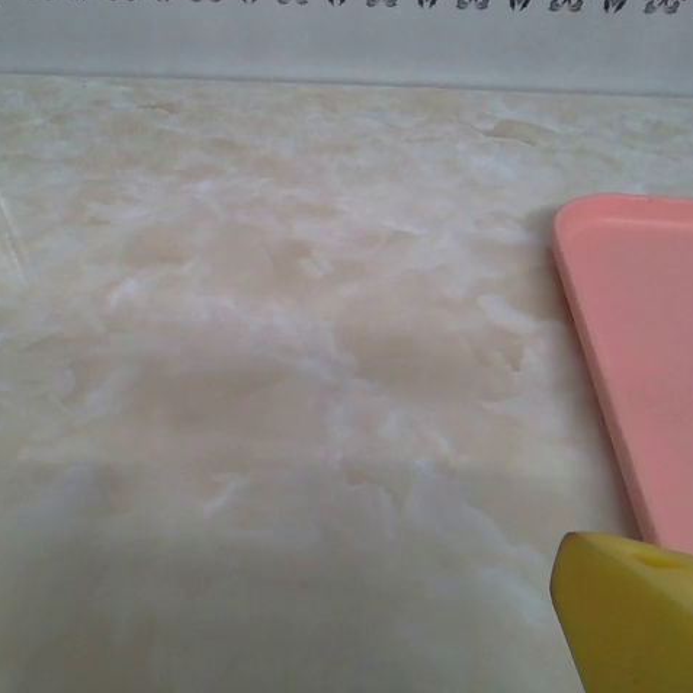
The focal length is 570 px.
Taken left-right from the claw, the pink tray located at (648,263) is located 0.165 meters to the right.
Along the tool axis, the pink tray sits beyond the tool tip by 0.168 meters.
